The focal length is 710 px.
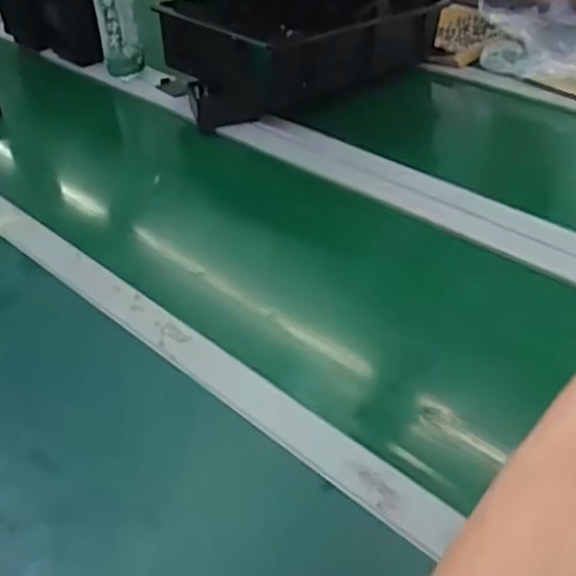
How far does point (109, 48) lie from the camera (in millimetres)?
1201

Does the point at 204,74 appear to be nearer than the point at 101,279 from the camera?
No

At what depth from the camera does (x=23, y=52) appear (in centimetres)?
144.7

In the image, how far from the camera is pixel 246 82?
1.036m

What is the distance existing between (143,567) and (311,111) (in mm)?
723

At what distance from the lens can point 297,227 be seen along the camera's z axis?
1130mm

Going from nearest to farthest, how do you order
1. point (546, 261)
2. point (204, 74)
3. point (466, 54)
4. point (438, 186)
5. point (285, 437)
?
point (285, 437) < point (546, 261) < point (438, 186) < point (204, 74) < point (466, 54)

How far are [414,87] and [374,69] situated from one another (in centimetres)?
15.2

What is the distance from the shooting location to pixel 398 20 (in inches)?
42.27

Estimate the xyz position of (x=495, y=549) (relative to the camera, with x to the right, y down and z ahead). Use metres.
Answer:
(0.100, 0.127, 0.338)

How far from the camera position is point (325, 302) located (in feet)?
3.873

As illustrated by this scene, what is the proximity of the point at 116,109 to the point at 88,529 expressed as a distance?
35.91 inches

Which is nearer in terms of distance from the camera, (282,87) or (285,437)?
(285,437)

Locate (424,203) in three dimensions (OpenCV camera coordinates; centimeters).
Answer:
(18.2, -11.3, 94.5)

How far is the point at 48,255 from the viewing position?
2.635ft

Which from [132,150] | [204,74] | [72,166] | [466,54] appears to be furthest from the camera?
[72,166]

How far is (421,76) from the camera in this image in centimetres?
119.6

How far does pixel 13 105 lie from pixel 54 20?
422 millimetres

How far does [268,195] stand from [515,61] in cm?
45.3

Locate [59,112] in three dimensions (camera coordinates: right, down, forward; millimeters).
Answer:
(-478, -366, 1497)

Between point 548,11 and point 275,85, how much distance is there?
0.711 m

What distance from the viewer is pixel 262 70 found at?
1.009m

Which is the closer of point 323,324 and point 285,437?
point 285,437
